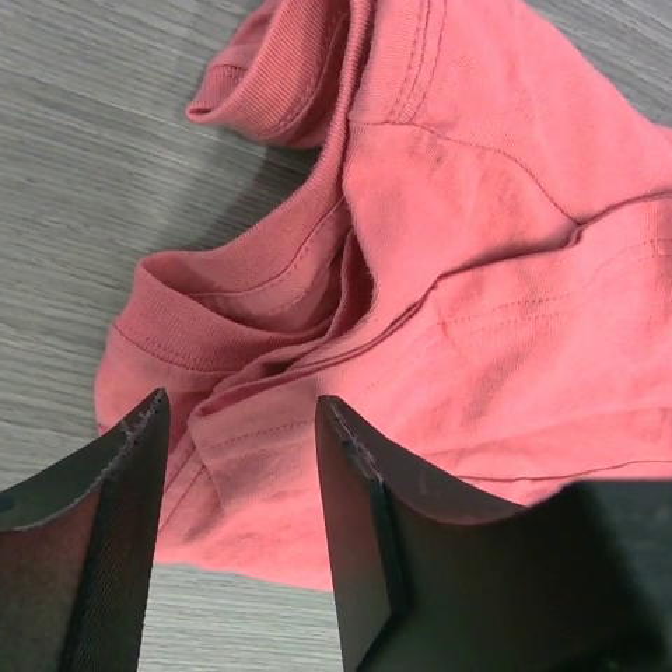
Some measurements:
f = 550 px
Query: Relative to the TCP, is the pink cloth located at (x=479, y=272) off to the right? Reply YES or NO.
Result: YES.
